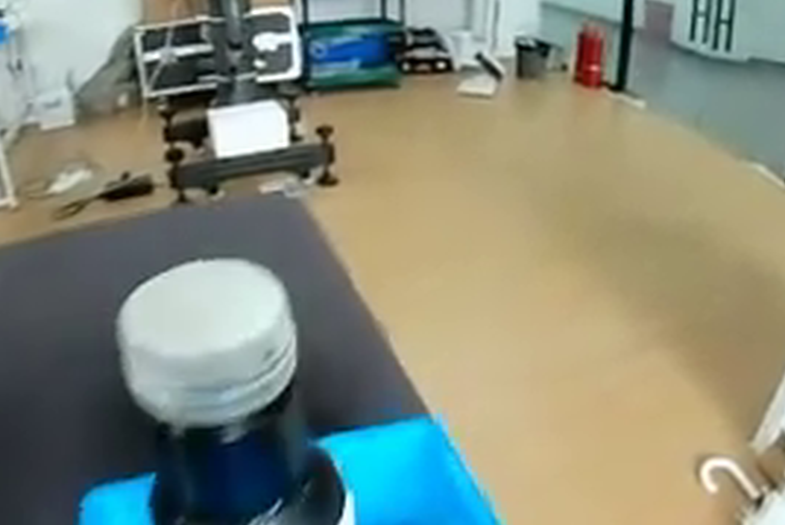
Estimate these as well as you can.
> I'm about to grab the cap at column 203, row 335. How wide is it? Report lengths in centimetres. Roughly is fine.
4 cm.
> Depth estimate for the cap at column 203, row 335, please. Report lengths in centimetres. Roughly is fine.
13 cm.
